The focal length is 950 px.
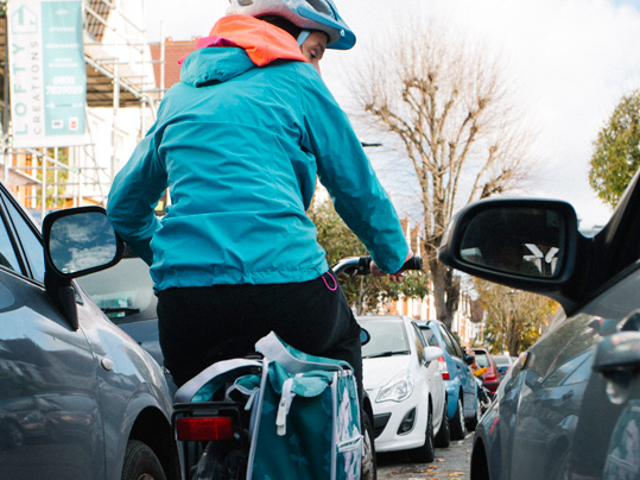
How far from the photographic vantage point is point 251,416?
2.22 meters

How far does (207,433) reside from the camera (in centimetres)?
219

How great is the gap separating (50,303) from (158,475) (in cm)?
87

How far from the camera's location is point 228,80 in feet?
8.51

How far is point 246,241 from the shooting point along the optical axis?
2.34 m

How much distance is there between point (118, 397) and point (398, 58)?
3164 cm

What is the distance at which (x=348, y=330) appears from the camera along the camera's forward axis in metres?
2.67

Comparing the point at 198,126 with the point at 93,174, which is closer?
the point at 198,126

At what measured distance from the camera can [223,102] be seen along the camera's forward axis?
251 cm

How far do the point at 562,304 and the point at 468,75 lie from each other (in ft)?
106

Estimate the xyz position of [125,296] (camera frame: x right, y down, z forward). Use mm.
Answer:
(-1320, 382, 6430)

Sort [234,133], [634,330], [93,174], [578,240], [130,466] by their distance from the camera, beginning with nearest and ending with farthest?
1. [634,330]
2. [578,240]
3. [234,133]
4. [130,466]
5. [93,174]

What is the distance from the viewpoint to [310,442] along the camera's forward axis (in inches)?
86.7

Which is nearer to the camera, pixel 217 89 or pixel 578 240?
pixel 578 240

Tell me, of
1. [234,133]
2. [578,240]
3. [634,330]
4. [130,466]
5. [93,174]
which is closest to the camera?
[634,330]

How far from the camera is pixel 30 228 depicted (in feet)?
10.6

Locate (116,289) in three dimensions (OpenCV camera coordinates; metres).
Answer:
(-1.39, 0.34, 6.48)

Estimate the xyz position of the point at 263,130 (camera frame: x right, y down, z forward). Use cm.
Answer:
(-15, -29, 248)

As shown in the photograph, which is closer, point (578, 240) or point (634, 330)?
point (634, 330)

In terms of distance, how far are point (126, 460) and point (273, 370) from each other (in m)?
1.09

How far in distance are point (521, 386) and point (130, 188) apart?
1.27 m

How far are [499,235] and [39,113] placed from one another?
44.6ft

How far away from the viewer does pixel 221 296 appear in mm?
2343
